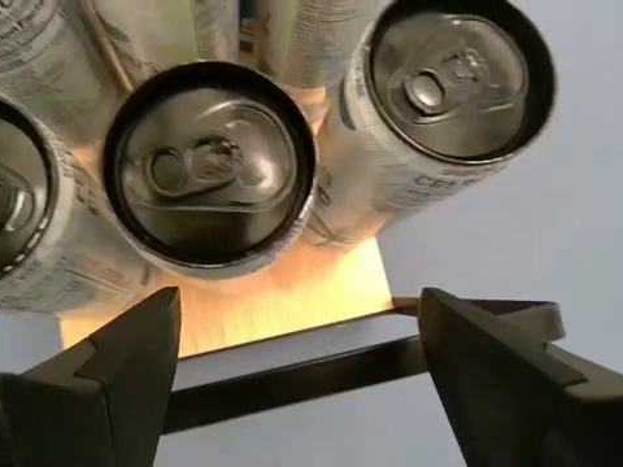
The dark-topped cans seen at (209,164) lies ahead of the gripper tips, along the gripper axis, by 0.9 centimeters.
For a straight-on approach to the dark-topped cans seen at (209,164), shift the end effector 2.5 centimeters to the left and 3.5 centimeters up.
